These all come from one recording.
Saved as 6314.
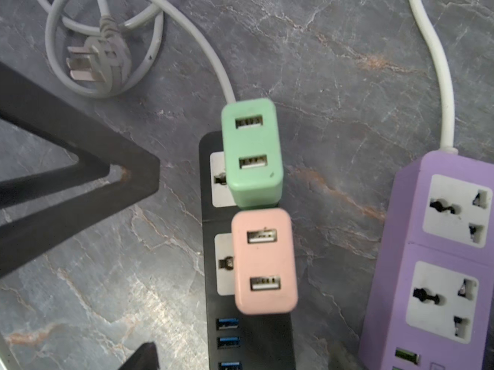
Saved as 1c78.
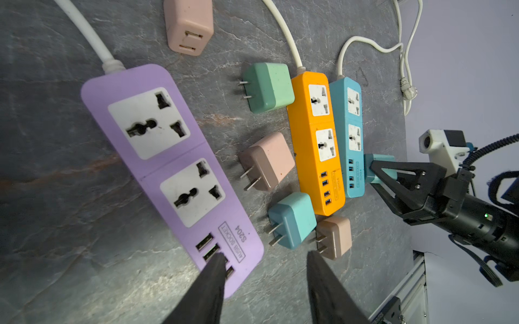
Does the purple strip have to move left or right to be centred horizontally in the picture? Right.
